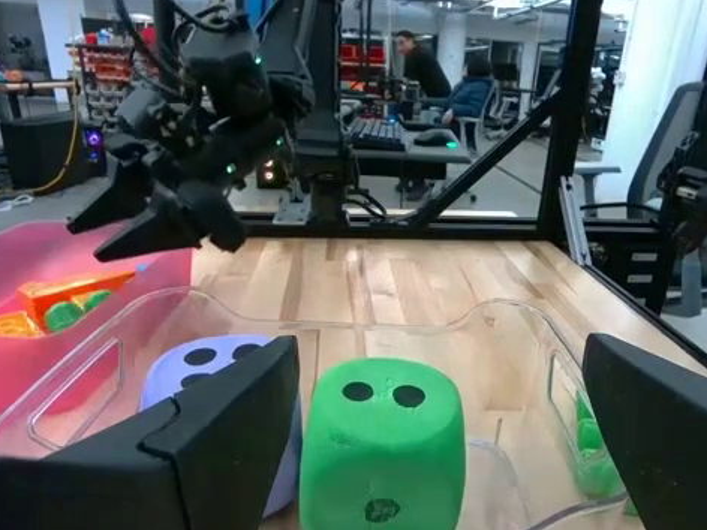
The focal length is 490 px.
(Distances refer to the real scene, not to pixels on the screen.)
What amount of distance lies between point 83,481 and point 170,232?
0.382m

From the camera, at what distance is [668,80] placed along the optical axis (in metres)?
3.357

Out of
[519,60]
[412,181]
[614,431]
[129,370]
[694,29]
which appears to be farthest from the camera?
[519,60]

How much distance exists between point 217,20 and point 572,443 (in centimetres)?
43.3

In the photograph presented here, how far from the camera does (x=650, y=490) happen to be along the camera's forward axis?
0.256ft

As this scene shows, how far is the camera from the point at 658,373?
0.078 metres

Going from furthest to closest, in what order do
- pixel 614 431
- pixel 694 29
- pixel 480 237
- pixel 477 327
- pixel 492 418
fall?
pixel 694 29 > pixel 480 237 > pixel 477 327 > pixel 492 418 > pixel 614 431

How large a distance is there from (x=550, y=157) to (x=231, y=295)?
53.0cm

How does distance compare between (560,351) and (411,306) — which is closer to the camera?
(560,351)

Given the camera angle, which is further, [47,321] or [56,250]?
[56,250]

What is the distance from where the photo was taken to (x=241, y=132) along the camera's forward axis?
0.437m

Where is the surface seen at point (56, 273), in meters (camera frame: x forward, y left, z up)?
(0.602, 0.345, -0.010)

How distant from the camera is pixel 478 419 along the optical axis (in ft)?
1.202

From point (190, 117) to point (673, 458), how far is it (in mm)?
414

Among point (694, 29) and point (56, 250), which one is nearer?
point (56, 250)

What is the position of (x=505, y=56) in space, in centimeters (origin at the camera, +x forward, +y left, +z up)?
(412.5, -133.0, 182.3)

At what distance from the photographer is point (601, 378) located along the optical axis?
94 mm

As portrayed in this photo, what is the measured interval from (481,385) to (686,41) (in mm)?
3993

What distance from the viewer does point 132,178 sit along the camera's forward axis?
1.450 feet

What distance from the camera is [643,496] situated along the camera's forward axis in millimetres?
80

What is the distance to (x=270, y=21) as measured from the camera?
1.679 ft

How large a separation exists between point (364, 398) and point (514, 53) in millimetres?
4541

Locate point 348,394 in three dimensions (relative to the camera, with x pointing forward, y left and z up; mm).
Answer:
(247, 2, -66)
